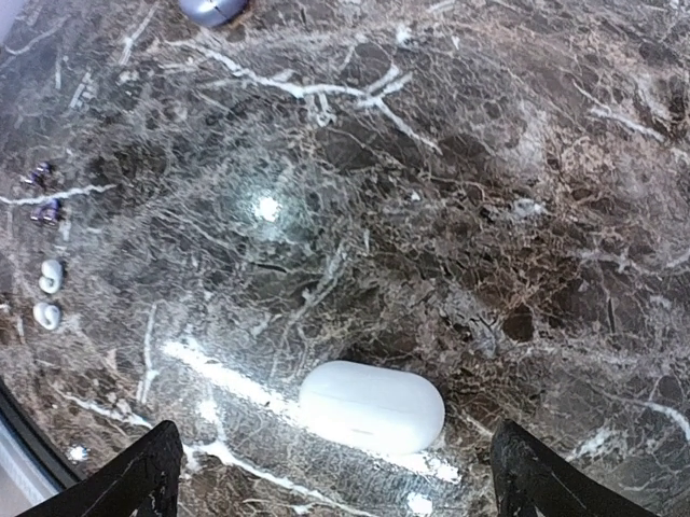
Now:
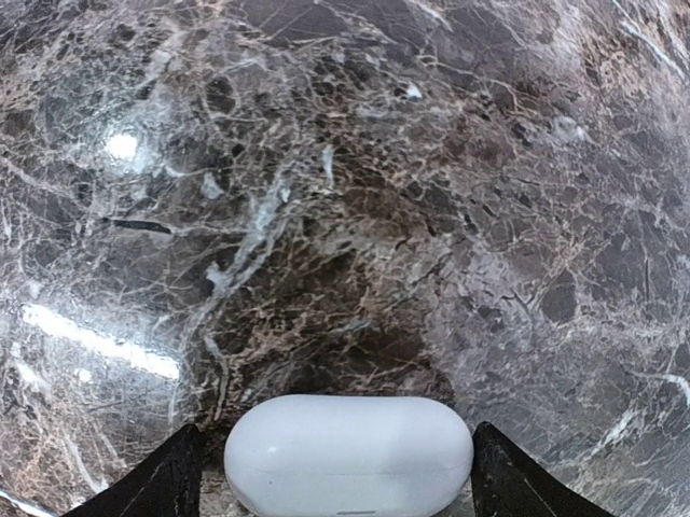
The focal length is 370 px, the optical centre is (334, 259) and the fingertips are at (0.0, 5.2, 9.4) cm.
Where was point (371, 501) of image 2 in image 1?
[370, 424]
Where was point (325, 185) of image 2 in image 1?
[364, 251]
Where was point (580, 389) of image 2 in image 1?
[545, 396]
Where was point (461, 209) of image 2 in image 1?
[442, 264]
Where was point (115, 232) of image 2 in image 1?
[257, 269]
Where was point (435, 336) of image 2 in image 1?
[424, 339]
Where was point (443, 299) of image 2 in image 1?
[430, 317]
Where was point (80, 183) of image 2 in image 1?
[240, 243]
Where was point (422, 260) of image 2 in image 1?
[416, 293]
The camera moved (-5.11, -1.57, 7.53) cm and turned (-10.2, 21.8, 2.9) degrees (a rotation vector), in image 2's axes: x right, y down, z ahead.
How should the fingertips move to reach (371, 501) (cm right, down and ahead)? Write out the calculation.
Same point in image 1: (370, 424)
Lens distortion: too large to triangulate
Depth by eye ≈ 7.6 cm
Right of the camera ≈ 0.9 cm
Down from the camera ≈ 5.8 cm
Offset = (right, down, depth) - fingertips = (0.9, 5.8, 7.6) - (0.0, 5.2, 9.4) = (0.9, 0.6, -1.8) cm
Would closing now pinch that exact spot? yes
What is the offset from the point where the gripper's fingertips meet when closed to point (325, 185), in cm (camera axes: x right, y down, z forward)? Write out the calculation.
Same point in image 1: (364, 251)
Lens distortion: small
Corrected for the turn = (364, 251) rotated by (10.2, -21.8, -2.9) degrees = (216, 184)
Shift in x = 216 - 325 = -109 px
Pixels from centre = 216 - 334 = -118 px
Depth = (focal length * move right - pixels from centre * move ahead) / shift = (370 * (-5.11) - (-118) * 7.53) / (-109) = (-1890.7 - (-888.54)) / (-109) = -1002.16 / (-109) = 9.2 cm
Right of the camera = (x - centre x) * depth / focal length = (325 - 334) * 9.2 / 370 = -0.2 cm
Down from the camera = (y - centre y) * depth / focal length = (185 - 259) * 9.2 / 370 = -1.8 cm
Offset = (right, down, depth) - fingertips = (-0.2, -1.8, 9.2) - (0.0, 5.2, 9.4) = (-0.2, -7.0, -0.2) cm
Would closing now pinch that exact spot? no
